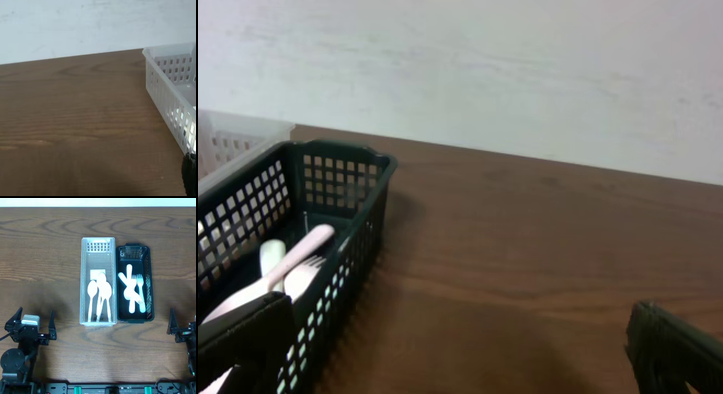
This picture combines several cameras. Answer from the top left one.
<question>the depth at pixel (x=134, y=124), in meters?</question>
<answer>approximately 0.351 meters</answer>
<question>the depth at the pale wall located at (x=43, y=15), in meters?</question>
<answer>approximately 0.519 meters</answer>
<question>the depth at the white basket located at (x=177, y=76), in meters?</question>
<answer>approximately 0.434 meters</answer>
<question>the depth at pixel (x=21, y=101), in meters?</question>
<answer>approximately 0.422 meters</answer>
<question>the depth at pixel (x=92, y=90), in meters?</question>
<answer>approximately 0.447 meters</answer>
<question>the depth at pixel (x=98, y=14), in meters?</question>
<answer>approximately 0.538 meters</answer>
